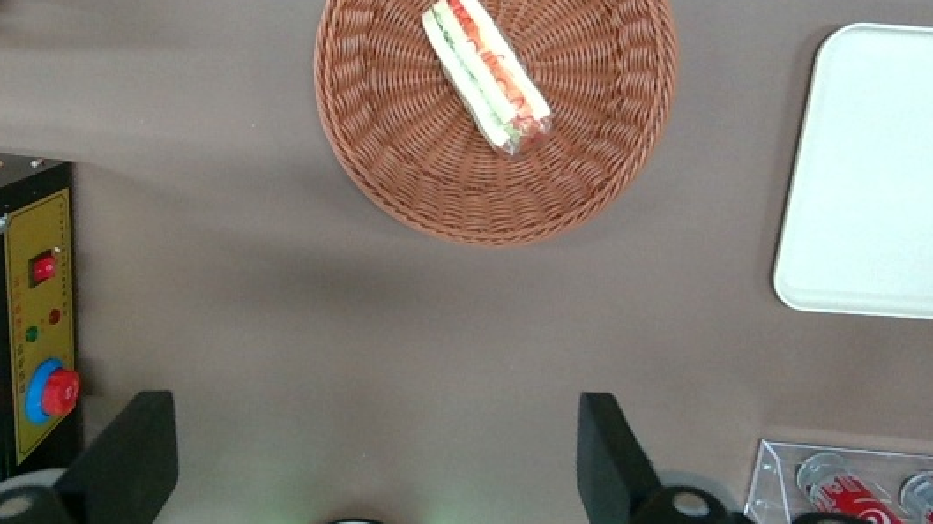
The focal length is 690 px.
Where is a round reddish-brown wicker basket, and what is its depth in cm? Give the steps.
Pixel: (394, 131)
Endpoints: (314, 63), (676, 63)
Apparent span = 676 - 314 = 362 px
True span ≈ 28.9 cm
Distance = focal length · true span / apparent span = 690 · 28.9 / 362 = 55.1 cm
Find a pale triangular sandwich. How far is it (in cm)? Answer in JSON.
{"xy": [487, 67], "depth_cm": 51.4}
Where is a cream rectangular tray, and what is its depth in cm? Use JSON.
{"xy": [907, 175], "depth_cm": 61.3}
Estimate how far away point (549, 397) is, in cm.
67.9
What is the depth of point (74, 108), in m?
0.626
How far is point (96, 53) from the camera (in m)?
0.613
